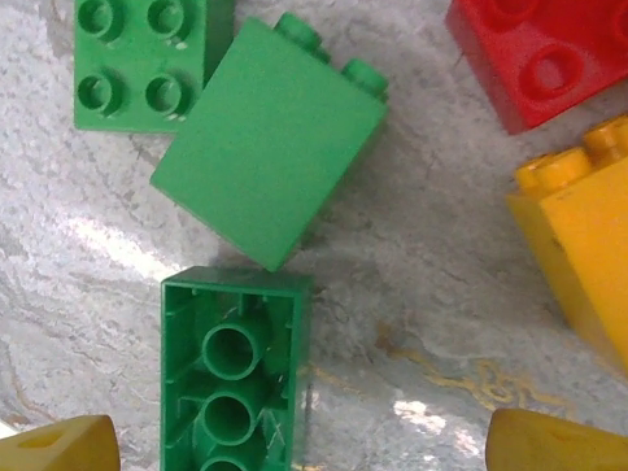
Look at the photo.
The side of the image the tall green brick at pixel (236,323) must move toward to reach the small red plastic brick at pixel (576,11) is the right.
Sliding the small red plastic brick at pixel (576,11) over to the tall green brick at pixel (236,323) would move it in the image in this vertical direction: down.
